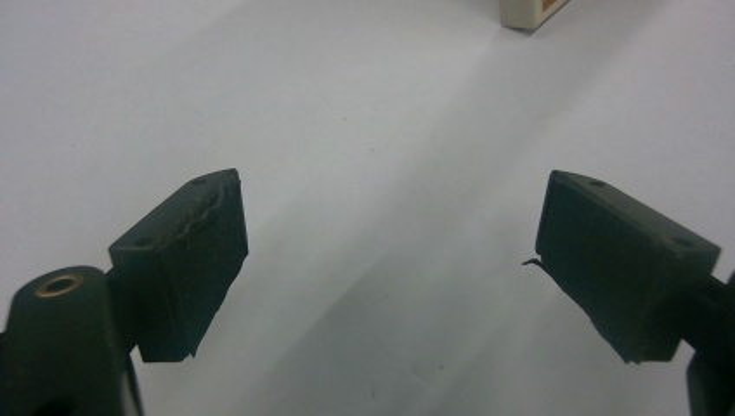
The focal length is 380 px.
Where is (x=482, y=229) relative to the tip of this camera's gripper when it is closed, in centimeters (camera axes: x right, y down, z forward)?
(3.5, 1.2, 2.3)

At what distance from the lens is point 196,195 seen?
8.4cm

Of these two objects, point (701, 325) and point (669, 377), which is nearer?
point (701, 325)

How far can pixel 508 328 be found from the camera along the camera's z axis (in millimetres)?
113

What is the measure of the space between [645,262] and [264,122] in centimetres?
15.2

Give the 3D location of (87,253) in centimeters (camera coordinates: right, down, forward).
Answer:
(-11.2, 1.8, 14.9)

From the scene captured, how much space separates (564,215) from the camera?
3.54 inches

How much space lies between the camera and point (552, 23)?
0.593ft

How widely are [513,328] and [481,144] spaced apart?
7.2cm

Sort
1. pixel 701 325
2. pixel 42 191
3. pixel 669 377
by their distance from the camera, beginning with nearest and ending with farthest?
pixel 701 325 → pixel 669 377 → pixel 42 191

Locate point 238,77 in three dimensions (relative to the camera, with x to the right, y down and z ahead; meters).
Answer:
(-0.067, -0.068, 0.193)

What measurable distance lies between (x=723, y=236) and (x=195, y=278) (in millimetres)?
154

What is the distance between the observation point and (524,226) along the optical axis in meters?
0.129

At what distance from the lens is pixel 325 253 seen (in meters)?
0.134

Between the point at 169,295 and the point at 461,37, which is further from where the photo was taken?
the point at 461,37

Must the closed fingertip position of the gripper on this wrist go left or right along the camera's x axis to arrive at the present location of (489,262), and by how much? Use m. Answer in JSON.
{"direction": "right", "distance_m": 0.036}

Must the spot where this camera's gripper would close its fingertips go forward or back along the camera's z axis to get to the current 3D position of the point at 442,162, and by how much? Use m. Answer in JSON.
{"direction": "forward", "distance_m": 0.040}

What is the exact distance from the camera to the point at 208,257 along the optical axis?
0.268 ft

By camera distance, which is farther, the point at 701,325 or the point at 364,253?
the point at 364,253

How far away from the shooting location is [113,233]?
0.153 meters

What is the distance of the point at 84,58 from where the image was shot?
22.4 centimetres

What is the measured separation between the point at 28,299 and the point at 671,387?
0.146m

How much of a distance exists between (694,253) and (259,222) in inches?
5.01

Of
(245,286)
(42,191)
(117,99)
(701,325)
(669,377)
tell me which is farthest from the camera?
(117,99)

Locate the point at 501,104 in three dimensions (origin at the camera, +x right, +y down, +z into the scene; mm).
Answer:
(57, -44, 159)

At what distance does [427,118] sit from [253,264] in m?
0.092

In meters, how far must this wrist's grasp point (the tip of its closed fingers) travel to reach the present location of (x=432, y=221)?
0.034
